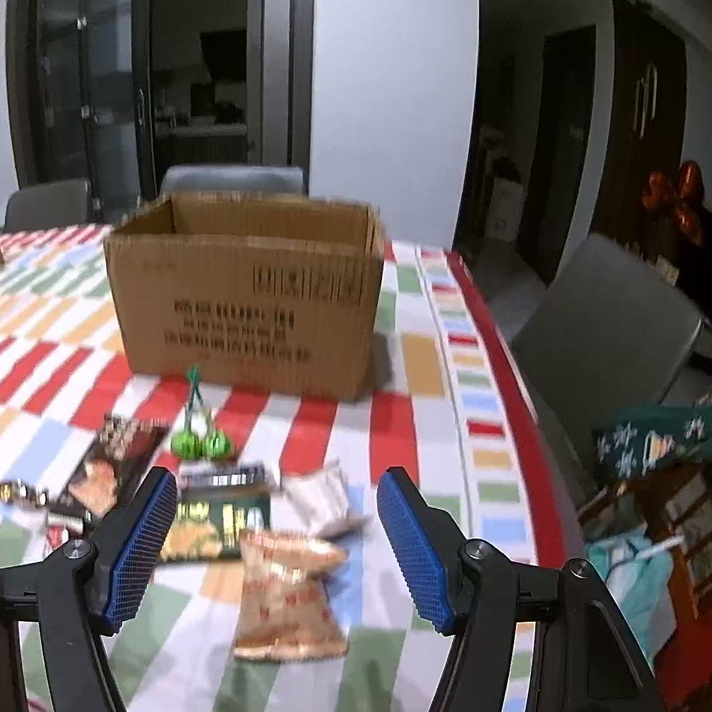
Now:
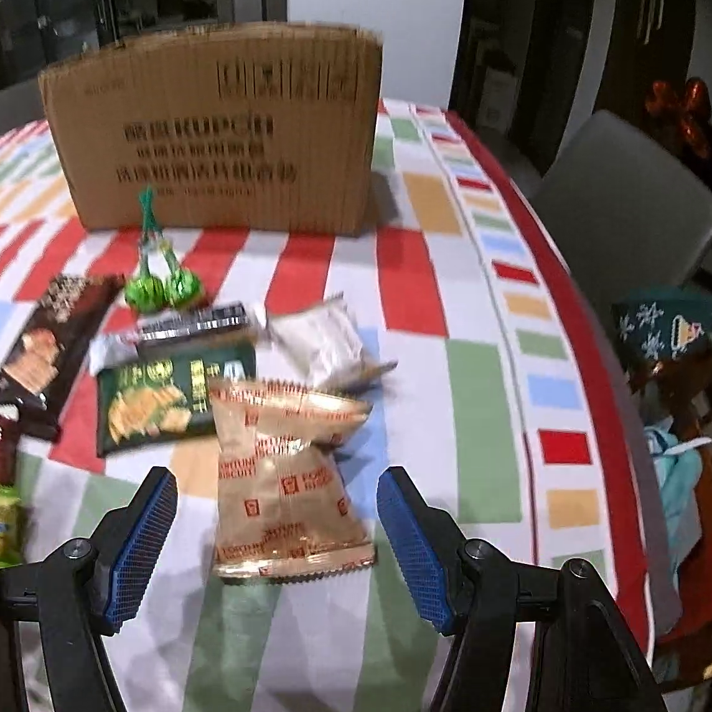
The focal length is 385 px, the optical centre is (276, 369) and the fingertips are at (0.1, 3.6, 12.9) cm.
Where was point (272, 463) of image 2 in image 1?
[280, 585]
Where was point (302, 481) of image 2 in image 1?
[299, 597]
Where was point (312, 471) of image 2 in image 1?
[306, 591]
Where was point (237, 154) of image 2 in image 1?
[264, 337]
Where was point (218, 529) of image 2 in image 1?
[237, 626]
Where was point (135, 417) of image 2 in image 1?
[180, 543]
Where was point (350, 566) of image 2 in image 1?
[329, 654]
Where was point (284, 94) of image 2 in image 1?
[304, 295]
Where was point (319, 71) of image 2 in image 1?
[333, 279]
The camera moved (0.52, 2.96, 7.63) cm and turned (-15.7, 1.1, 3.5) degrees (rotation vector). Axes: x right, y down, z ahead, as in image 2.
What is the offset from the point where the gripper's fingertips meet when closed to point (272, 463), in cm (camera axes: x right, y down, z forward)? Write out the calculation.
In image 1: (280, 585)
Lens distortion: too large to triangulate
Depth ≈ 13.9 cm
Right of the camera = (x − centre x) × depth / focal length = (272 − 276) × 13.9 / 385 = -0.1 cm
Down from the camera = (y − centre y) × depth / focal length = (463 − 369) × 13.9 / 385 = 3.4 cm
From the fingertips = (right, down, depth) − fingertips = (-0.1, 3.4, 13.9) − (0.1, 3.6, 12.9) = (-0.2, -0.2, 1.0) cm
Between the fingers? maybe
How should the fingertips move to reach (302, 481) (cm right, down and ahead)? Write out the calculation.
In image 1: (299, 597)
Lens distortion: too large to triangulate
Depth ≈ 13.6 cm
Right of the camera = (x − centre x) × depth / focal length = (302 − 276) × 13.6 / 385 = 0.9 cm
Down from the camera = (y − centre y) × depth / focal length = (481 − 369) × 13.6 / 385 = 4.0 cm
From the fingertips = (right, down, depth) − fingertips = (0.9, 4.0, 13.6) − (0.1, 3.6, 12.9) = (0.8, 0.4, 0.7) cm
Between the fingers? maybe
